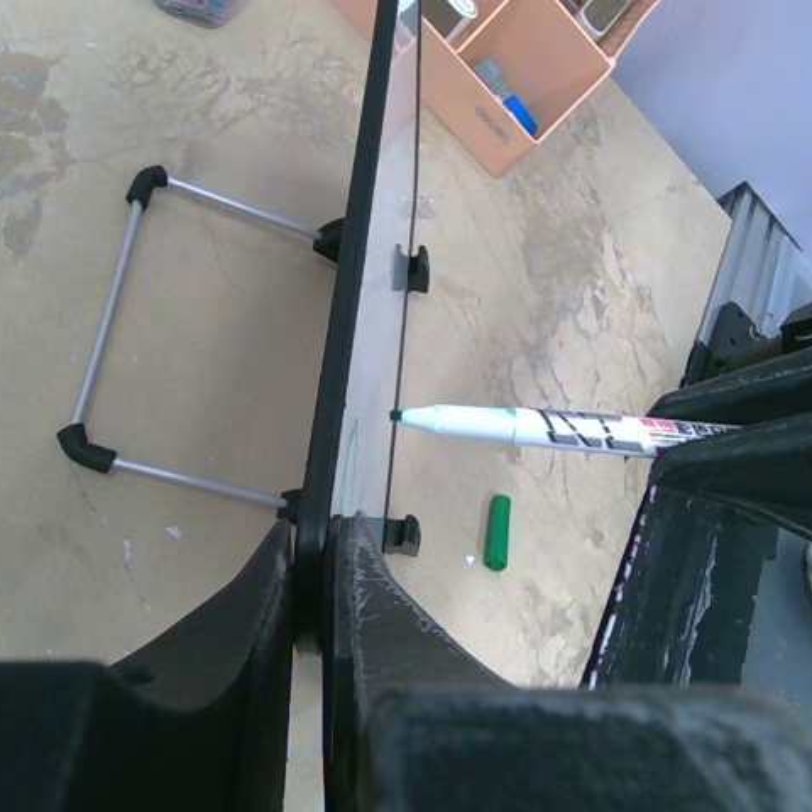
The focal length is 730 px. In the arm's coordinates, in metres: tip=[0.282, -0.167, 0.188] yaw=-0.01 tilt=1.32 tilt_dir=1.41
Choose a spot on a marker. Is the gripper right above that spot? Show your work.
Marker: pixel (525, 427)
Going straight down, the gripper lands at: (121, 646)
Offset right in the image ~ 0.056 m
Offset up in the image ~ 0.037 m
Image right, in the arm's axes = (cos(yaw), sin(yaw)) = (cos(-0.01), sin(-0.01)) = (1.000, -0.010)
Image up, in the arm's axes = (-sin(yaw), cos(yaw)) = (0.010, 1.000)
Move = offset right * image right + offset up * image up = 0.056 * (1.000, -0.010) + 0.037 * (0.010, 1.000) = (0.056, 0.036) m
Goal = tip + move = (0.282, -0.167) + (0.056, 0.036) = (0.338, -0.131) m
Length of the move = sqrt(0.056**2 + 0.036**2) = 0.067 m
Lined up (within 0.02 m)? 0.067 >= 0.02, so no
